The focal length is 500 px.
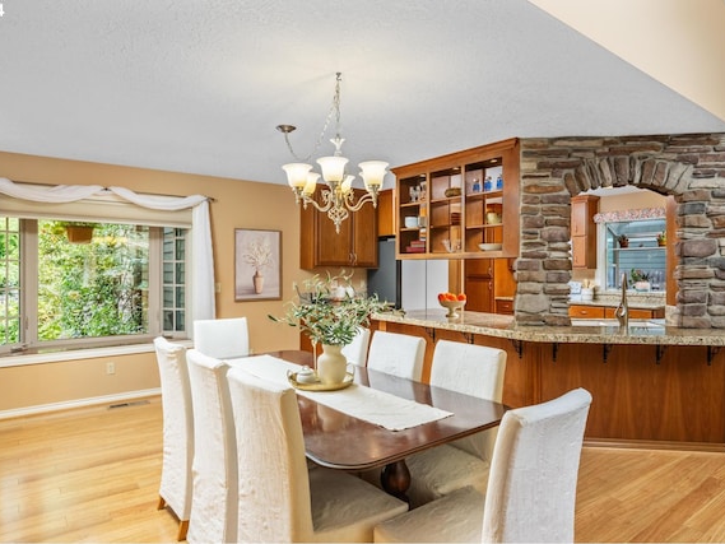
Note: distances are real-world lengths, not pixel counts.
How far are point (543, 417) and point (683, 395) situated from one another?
2639mm

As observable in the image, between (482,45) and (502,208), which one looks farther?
(502,208)

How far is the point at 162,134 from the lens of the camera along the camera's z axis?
11.9 ft

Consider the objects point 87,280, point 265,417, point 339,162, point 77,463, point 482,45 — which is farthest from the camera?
point 87,280

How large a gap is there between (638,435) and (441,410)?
2138mm

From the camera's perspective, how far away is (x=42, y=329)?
4536mm

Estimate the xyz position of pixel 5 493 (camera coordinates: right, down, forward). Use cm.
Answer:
(-203, 126, 278)

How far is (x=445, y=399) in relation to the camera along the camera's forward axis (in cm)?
235

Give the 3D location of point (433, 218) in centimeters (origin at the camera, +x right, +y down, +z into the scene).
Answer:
(67, -50, 466)

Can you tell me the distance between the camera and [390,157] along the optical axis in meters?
4.43

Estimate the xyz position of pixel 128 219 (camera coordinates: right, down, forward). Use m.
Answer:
(-2.23, -0.50, 4.67)

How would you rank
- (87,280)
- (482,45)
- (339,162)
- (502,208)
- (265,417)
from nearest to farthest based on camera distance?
(265,417)
(482,45)
(339,162)
(502,208)
(87,280)

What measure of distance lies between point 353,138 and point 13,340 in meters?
3.50

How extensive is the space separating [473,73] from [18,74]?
2.32 metres

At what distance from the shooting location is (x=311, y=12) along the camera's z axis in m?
1.92

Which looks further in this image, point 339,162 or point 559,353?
point 559,353

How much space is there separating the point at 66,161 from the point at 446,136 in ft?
10.8

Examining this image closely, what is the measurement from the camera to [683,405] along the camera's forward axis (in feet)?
11.3

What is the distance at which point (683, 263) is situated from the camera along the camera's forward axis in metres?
3.70

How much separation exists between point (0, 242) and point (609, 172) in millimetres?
5029

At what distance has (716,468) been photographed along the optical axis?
10.4 feet

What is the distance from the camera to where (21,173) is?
4.13m

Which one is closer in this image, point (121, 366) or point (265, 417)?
point (265, 417)
